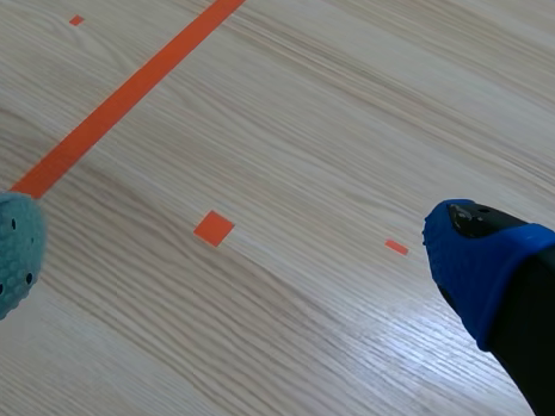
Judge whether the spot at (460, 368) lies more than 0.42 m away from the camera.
Nope
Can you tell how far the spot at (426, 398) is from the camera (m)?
0.272
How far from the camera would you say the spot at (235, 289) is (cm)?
28.8
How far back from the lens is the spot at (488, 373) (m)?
0.283
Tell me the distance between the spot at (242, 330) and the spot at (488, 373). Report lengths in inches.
6.0
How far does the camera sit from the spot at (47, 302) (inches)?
10.7
